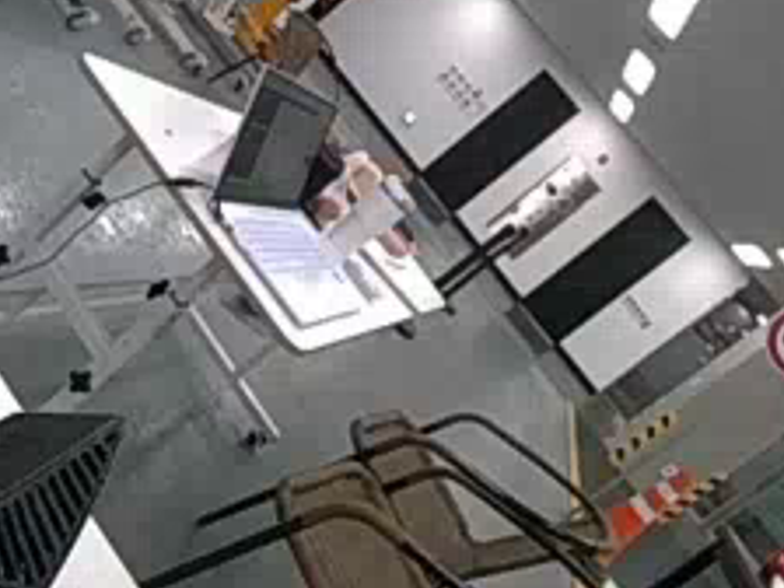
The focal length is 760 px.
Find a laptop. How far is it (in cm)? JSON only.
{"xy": [281, 103], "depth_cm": 127.8}
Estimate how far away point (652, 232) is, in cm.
937.3
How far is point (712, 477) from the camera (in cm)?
746.7
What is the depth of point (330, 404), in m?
2.990
